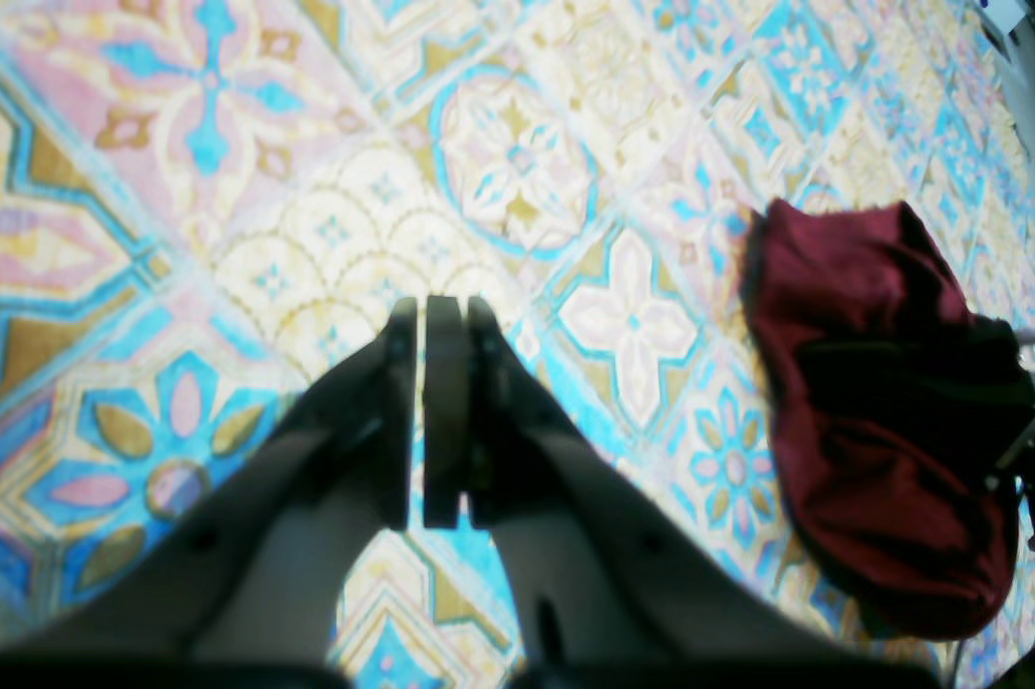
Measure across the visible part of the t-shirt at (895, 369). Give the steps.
Real size ≈ 23.9 cm
Opposite edges: (865, 211), (948, 640)
Apparent size = sqrt((948 - 865)^2 + (640 - 211)^2) = 437 px
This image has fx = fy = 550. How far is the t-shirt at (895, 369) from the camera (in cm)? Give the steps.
Depth = focal length * real size / apparent size = 550 * 23.9 / 437 = 30.1 cm
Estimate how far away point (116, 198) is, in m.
0.16
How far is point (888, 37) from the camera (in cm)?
45.2
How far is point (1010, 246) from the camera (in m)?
0.50
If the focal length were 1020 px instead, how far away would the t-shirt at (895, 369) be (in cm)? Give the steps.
Depth = focal length * real size / apparent size = 1020 * 23.9 / 437 = 55.8 cm
